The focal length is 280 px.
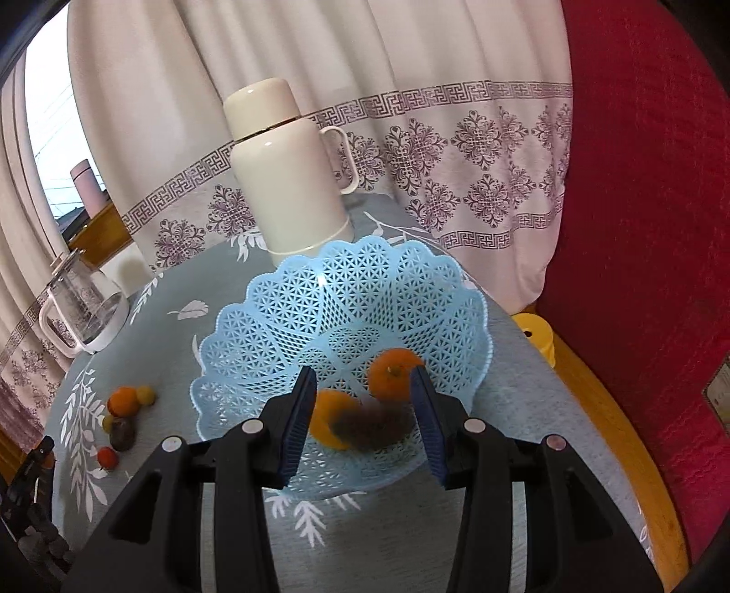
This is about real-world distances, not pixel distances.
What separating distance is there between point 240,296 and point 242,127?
0.214 meters

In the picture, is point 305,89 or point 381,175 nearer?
point 305,89

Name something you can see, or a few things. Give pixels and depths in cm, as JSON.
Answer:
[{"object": "blue basket", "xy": [274, 315], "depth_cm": 25.4}]

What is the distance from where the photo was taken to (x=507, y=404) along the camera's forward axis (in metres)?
0.160

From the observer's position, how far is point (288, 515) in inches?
5.46

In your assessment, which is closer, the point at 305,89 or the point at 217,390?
the point at 217,390

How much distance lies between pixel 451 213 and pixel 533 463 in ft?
2.380

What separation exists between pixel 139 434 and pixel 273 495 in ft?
0.639

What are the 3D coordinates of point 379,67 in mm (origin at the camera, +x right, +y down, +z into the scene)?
(30, -422, 377)

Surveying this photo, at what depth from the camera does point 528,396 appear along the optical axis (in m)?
0.158

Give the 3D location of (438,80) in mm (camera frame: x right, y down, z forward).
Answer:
(168, -488, 465)

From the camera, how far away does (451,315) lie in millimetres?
196

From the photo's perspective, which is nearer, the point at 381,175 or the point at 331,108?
the point at 331,108

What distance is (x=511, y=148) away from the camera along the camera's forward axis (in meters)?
0.591

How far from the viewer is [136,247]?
1.735 ft

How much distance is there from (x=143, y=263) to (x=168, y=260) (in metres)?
0.132

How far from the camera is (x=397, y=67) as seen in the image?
0.444 meters

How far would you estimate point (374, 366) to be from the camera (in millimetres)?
179
